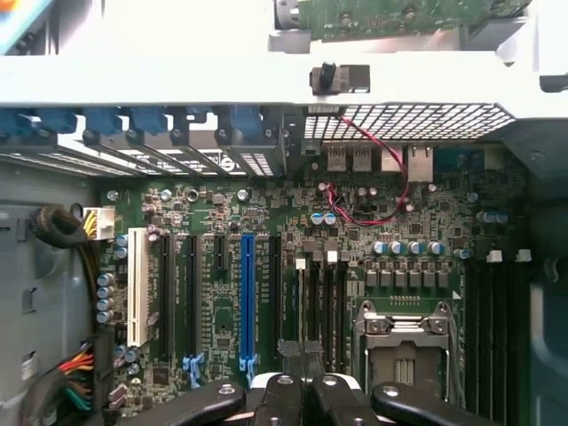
The processor socket located at (404,351) sits 255 millimetres from the camera.
The estimated depth of the surface at (224,198) from the camera is 265 millimetres.
Seen from the camera, the surface at (257,224) lies at a depth of 264 millimetres.
From the lens, the surface at (349,355) is about 258 millimetres away.
